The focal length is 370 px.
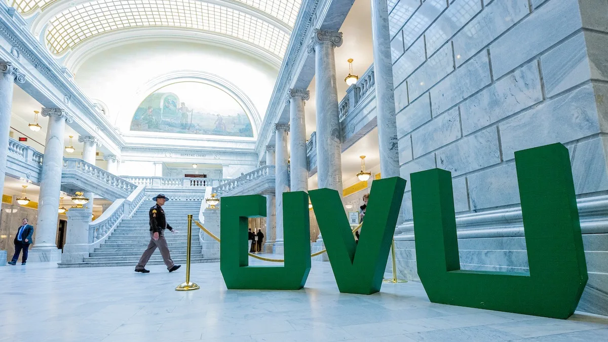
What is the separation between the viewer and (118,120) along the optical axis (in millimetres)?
26266

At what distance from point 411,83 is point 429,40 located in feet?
1.95

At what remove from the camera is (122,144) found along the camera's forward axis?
25.8 meters

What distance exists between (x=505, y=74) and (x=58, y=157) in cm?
1802

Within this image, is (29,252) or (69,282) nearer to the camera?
(69,282)

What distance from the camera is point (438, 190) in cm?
315

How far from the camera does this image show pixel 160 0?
81.2 ft

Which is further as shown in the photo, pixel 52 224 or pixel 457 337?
pixel 52 224

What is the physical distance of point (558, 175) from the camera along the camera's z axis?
2449 mm

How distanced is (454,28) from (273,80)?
1001 inches

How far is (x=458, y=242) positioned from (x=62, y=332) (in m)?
3.54

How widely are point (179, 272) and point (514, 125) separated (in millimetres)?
6183

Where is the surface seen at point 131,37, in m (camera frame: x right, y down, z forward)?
(-12.40, -9.58, 26.81)

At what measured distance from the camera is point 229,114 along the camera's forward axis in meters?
29.2

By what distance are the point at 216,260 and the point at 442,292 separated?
872 centimetres

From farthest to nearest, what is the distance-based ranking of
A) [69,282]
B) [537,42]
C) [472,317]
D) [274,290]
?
[69,282]
[274,290]
[537,42]
[472,317]

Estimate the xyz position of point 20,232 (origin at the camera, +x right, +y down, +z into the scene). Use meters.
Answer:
(-9.12, 1.97, 12.00)

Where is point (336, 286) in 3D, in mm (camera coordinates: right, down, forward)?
(392, 1378, 4469)

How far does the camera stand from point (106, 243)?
1136cm

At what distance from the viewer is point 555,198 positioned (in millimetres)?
2475

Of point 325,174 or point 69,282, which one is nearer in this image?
point 69,282

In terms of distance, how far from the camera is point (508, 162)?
3.46 m

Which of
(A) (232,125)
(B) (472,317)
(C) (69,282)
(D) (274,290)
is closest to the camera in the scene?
(B) (472,317)
